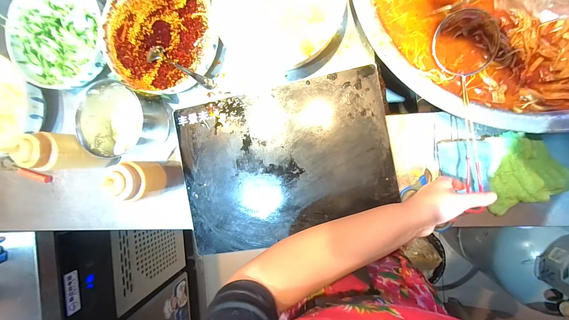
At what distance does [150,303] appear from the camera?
0.965 m

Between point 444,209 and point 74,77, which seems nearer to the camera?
point 444,209

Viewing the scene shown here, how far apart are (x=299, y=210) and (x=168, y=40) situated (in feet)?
1.342

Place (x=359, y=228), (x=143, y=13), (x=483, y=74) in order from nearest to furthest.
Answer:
(x=359, y=228), (x=483, y=74), (x=143, y=13)

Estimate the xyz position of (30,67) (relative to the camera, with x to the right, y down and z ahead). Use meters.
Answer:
(-0.553, -0.202, 0.552)

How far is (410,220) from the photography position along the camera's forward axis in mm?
313

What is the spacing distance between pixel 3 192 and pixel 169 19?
1.920 ft

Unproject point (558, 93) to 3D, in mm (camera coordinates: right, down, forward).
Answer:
(415, -101, 383)

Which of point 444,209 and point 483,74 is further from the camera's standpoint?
point 483,74

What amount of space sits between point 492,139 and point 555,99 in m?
0.096

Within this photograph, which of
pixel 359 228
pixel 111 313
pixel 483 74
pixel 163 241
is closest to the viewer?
pixel 359 228

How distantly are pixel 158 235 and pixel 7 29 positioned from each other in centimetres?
77.6

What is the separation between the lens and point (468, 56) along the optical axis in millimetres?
404

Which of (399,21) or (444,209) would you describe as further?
(399,21)

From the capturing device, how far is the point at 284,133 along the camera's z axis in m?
0.472

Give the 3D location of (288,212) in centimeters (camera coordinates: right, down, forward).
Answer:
(0.7, 9.8, 47.4)

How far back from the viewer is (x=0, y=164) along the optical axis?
0.610 metres

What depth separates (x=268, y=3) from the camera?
1.414 ft

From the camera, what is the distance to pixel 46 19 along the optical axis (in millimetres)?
548

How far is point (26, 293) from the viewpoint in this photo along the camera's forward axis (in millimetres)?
602

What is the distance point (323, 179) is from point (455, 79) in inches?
10.57

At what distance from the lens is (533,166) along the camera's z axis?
0.414 meters

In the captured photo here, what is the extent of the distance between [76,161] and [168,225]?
0.704 meters
